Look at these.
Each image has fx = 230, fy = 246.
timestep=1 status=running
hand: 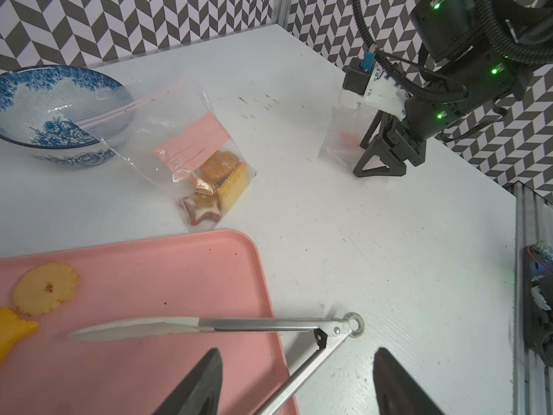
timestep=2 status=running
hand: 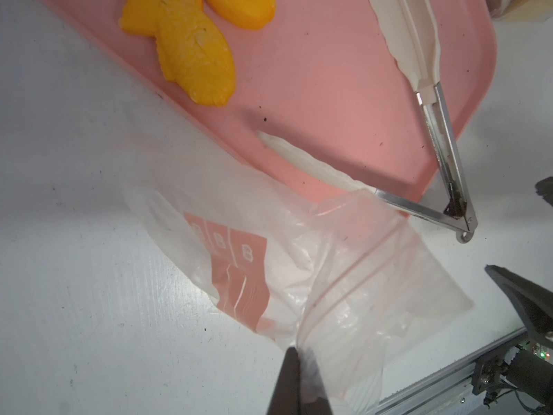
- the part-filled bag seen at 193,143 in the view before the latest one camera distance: 263 mm
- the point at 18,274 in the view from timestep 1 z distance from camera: 201 mm
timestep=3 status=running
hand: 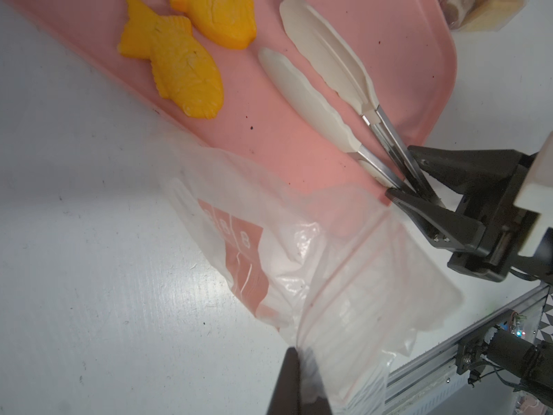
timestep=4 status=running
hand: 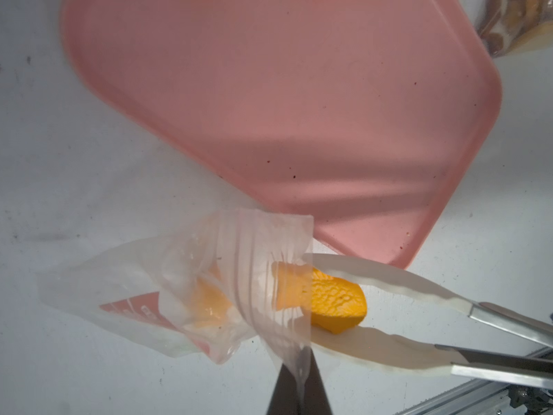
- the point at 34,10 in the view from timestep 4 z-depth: 142 mm
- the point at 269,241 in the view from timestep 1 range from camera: 279 mm
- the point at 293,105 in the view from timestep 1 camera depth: 457 mm
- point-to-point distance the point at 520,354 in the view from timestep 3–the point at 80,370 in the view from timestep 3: 590 mm
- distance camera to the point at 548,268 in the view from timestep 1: 371 mm
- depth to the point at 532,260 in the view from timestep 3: 176 mm
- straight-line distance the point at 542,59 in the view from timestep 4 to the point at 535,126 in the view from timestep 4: 66 mm
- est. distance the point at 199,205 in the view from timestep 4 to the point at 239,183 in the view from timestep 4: 35 mm
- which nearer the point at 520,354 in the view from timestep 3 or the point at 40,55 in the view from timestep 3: The point at 40,55 in the view from timestep 3
